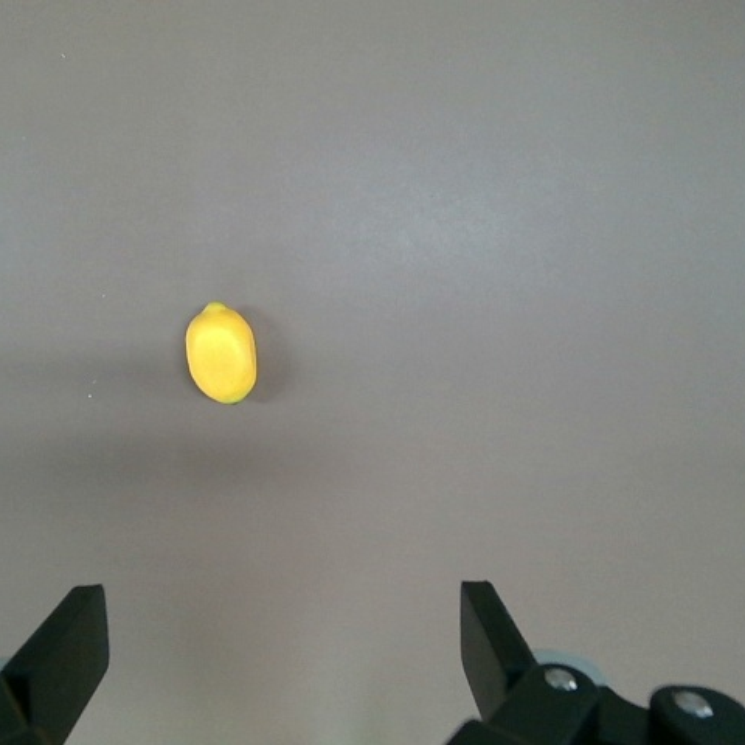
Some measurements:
**Given the gripper's current pointing direction, how far ahead of the fingertips is the lemon at (221, 353) in centimeters? Reply in plain English.**
For the fingertips to be even with the lemon at (221, 353), the arm must advance 36.0cm.

**What lateral correction lines the TCP up with the lemon at (221, 353) in centimeters? Reply in plain English.**
The lateral shift required before the jaws line up with the lemon at (221, 353) is 7.4cm to the left.

